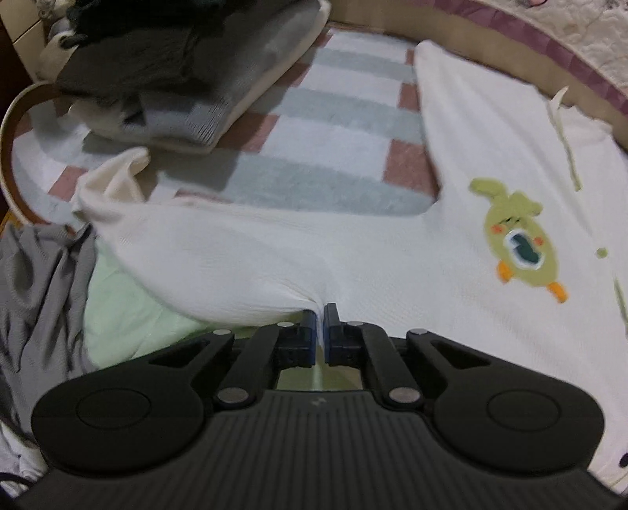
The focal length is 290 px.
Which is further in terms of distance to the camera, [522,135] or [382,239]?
[522,135]

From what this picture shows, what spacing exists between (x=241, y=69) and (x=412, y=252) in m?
0.236

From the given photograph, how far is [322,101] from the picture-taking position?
1.147ft

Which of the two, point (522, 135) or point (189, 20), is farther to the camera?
point (522, 135)

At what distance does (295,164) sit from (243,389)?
26.6cm

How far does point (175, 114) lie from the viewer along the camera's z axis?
229mm

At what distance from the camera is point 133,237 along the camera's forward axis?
200 mm

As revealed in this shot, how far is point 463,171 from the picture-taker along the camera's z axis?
0.290 metres

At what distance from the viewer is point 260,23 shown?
0.792 feet

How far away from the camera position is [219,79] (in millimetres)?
228

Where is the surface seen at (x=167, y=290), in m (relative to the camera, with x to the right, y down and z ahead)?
(-0.102, 0.032, 0.180)

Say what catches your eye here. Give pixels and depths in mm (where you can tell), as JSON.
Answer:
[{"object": "grey garment", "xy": [43, 282]}, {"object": "white knit baby garment", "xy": [451, 219], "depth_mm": 249}, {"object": "pale green cloth", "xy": [129, 314], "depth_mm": 196}, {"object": "striped blanket", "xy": [322, 129], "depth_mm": 327}]

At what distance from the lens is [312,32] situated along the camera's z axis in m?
0.383

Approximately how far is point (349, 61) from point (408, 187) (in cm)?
25.9

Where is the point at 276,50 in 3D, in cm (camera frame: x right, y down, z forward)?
(-4.6, -22.3, 28.3)

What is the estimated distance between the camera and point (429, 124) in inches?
12.77

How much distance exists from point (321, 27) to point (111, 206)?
44.3cm

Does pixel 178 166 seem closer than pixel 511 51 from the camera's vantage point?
Yes
